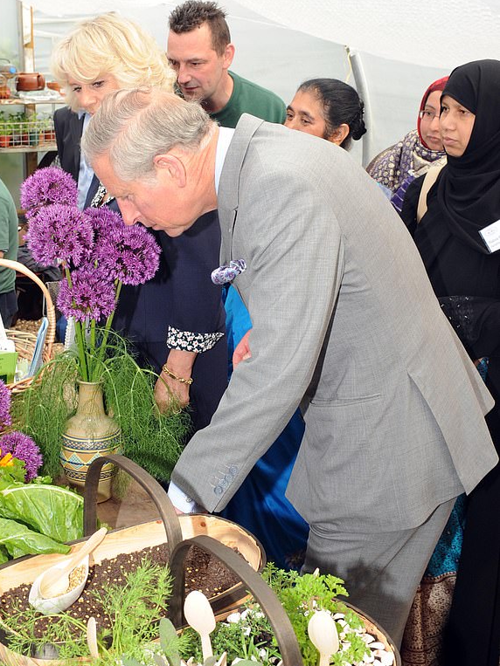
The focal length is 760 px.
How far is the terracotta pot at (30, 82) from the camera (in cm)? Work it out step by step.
Edge pixels: (15, 82), (45, 82)
Real size ≈ 22.9 cm
Size in pixels = 45 − 15 = 30 px
Depth = focal length × real size ÷ size in pixels = 760 × 22.9 ÷ 30 = 580.1 cm
